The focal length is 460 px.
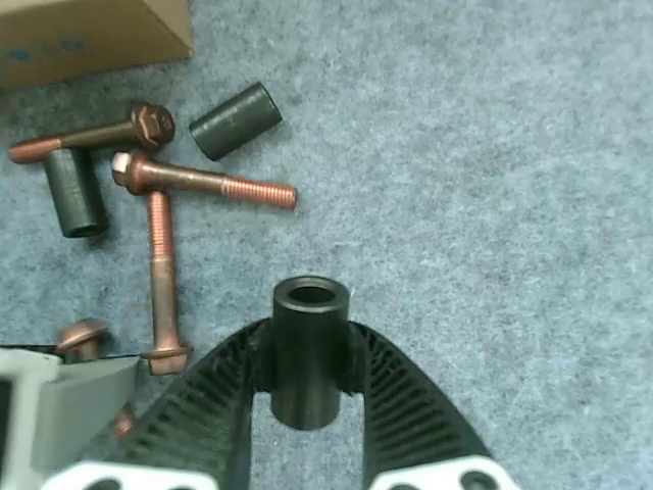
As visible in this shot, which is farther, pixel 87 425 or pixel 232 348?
pixel 87 425

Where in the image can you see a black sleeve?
[309, 301]

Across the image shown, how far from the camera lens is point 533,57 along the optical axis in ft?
0.605

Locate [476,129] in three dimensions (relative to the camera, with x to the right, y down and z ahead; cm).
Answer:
(5.6, -4.7, 18.5)

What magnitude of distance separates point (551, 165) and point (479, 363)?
3.26 inches

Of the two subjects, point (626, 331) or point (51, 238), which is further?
point (51, 238)

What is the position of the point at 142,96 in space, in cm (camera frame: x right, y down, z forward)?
(-8.6, -6.5, 20.3)

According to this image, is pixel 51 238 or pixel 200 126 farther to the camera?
pixel 51 238

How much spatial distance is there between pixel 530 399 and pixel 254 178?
14.1 centimetres

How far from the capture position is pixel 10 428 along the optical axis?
13.0 centimetres

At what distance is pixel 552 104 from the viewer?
0.183 metres

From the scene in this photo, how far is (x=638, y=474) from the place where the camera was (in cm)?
17.1

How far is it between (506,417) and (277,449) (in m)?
0.092

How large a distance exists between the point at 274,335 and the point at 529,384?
0.117 meters

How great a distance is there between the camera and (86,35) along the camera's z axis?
6.88 inches

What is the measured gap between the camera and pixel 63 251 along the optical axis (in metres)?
0.204

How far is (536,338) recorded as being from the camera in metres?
0.179

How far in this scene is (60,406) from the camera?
0.459ft
